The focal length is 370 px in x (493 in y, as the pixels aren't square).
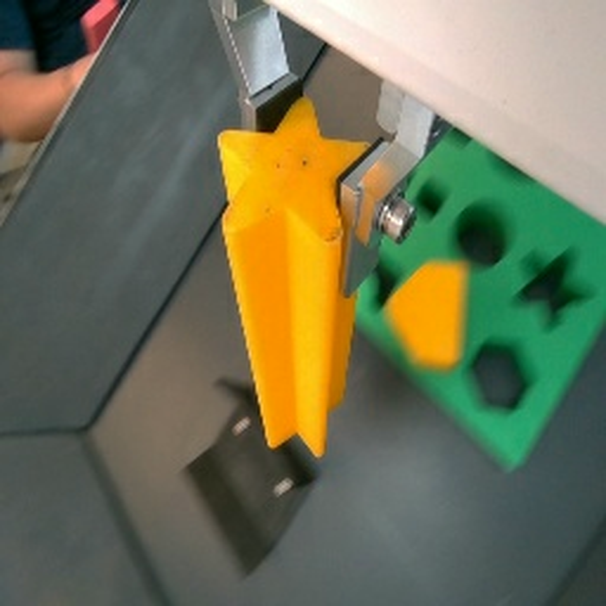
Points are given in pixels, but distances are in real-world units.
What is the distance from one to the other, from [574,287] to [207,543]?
443 mm

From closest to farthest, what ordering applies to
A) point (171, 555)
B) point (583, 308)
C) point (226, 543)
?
point (583, 308) < point (226, 543) < point (171, 555)

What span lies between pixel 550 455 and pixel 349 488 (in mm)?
196

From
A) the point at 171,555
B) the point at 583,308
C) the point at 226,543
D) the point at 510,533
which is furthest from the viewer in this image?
the point at 171,555

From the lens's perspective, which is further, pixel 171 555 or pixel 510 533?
pixel 171 555

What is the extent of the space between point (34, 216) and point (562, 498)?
0.642 metres

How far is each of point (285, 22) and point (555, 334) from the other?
16.92 inches

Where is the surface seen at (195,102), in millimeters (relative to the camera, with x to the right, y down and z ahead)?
(-136, -202, 495)

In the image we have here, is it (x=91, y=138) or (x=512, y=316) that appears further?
(x=91, y=138)

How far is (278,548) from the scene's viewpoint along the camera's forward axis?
419mm

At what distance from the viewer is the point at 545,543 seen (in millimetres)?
333

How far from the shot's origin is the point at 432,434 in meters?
0.383

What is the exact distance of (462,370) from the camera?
13.34 inches

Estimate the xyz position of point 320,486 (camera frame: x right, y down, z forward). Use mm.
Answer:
(28, 155, 414)

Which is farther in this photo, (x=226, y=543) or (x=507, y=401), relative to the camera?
(x=226, y=543)

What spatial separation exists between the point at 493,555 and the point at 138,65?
58.0 centimetres

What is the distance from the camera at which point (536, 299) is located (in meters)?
0.366

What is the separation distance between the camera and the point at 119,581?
0.454 metres

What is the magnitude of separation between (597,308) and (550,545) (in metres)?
0.165

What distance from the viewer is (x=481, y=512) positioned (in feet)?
1.164

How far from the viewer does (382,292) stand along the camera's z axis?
1.305 feet

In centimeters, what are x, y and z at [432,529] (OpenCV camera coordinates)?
(13.6, 17.0, 36.8)

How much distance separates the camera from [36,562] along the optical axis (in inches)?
17.63
